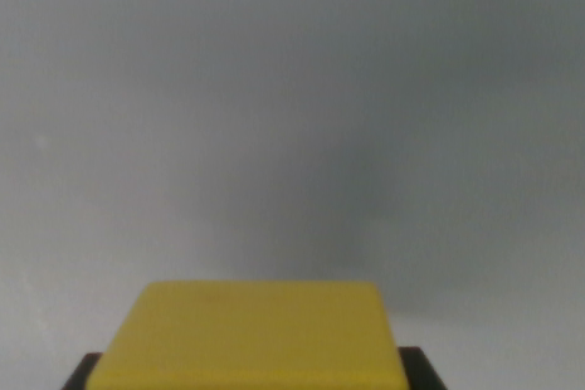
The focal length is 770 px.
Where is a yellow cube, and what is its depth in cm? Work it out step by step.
Position in the image: (198, 342)
Opposite edges: (111, 343), (394, 343)
Apparent size = 394 - 111 = 283 px
Physical size: about 4.4 cm
Distance from the camera = focal length * physical size / apparent size = 770 * 4.4 / 283 = 12.0 cm
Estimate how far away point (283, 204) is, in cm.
18.4
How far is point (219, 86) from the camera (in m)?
0.181
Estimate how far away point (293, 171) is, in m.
0.182
